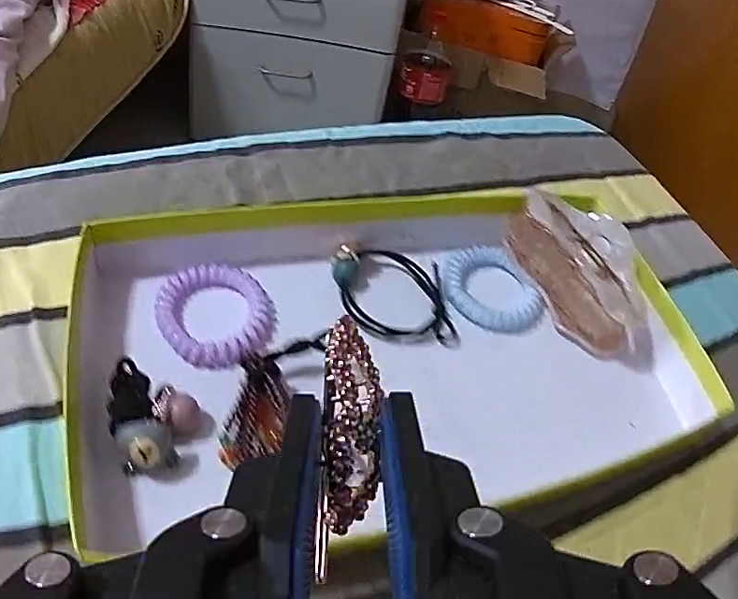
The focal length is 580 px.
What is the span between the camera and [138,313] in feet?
0.795

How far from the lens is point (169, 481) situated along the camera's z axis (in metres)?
0.197

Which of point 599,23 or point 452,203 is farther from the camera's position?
point 599,23

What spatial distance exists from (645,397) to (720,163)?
32.30 inches

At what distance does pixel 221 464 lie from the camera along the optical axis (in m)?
0.206

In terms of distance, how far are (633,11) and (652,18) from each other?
0.062 metres

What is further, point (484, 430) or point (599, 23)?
point (599, 23)

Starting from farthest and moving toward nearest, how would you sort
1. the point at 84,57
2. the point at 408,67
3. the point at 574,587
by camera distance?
the point at 408,67 > the point at 84,57 > the point at 574,587

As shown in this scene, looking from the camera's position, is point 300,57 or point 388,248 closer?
point 388,248

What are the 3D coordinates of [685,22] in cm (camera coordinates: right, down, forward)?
(69.7, -58.8, 101.0)

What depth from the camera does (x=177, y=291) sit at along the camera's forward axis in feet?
0.813

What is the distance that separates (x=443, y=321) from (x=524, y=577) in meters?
0.205

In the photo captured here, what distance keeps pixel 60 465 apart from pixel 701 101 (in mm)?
1163

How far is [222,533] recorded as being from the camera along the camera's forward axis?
7.6 cm

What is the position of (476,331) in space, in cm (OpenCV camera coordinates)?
(5.1, 1.5, 27.2)

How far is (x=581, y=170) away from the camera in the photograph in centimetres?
39.0

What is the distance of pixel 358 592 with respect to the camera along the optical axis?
0.186m

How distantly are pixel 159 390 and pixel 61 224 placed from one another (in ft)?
0.384

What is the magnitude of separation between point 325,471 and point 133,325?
15.2 cm

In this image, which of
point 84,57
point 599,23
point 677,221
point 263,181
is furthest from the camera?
point 599,23

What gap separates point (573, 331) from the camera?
27.3 cm

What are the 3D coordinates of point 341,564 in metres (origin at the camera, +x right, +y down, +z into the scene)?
(-0.009, 0.096, 0.192)

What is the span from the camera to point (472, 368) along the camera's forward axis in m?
0.258
